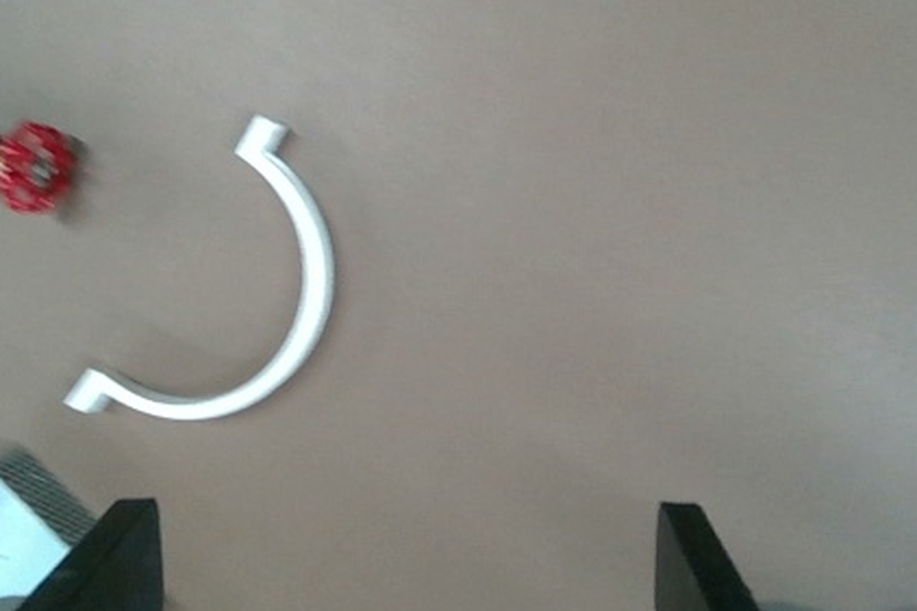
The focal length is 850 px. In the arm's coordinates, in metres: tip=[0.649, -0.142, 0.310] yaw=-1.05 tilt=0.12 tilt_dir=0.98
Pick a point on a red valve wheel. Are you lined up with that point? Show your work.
Red valve wheel: pixel (29, 164)
Going straight down, the gripper lands at: (473, 346)
Gap right in the picture ≈ -0.239 m
Gap up in the picture ≈ 0.105 m
Picture right, in the arm's axes = (cos(yaw), sin(yaw)) = (cos(-1.05), sin(-1.05)) = (0.498, -0.867)
Picture up, in the arm's axes = (-sin(yaw), cos(yaw)) = (0.867, 0.498)
Move = gap right × picture right + gap up × picture up = -0.239 × (0.498, -0.867) + 0.105 × (0.867, 0.498) = (-0.028, 0.260) m
Target = tip + move = (0.649, -0.142) + (-0.028, 0.260) = (0.621, 0.118) m
Distance to move = √((-0.028)² + 0.260²) = 0.262 m
Lined up (within 0.02 m)? 0.262 ≥ 0.02, so no
